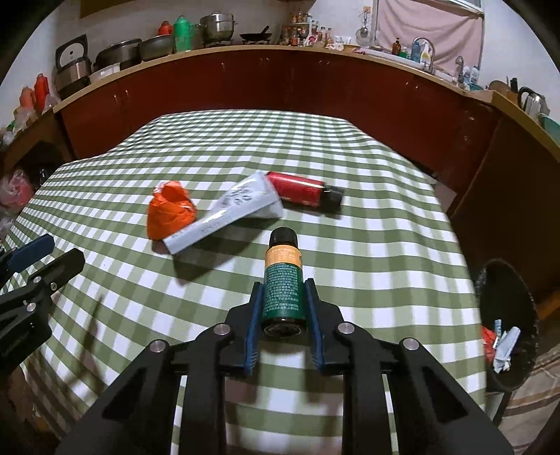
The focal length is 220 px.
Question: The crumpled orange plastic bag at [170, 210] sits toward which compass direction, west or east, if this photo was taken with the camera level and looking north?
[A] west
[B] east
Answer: [A]

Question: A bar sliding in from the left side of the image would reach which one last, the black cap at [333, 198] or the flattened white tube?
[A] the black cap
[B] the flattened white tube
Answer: [A]

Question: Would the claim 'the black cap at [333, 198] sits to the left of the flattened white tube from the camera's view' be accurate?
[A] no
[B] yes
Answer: [A]

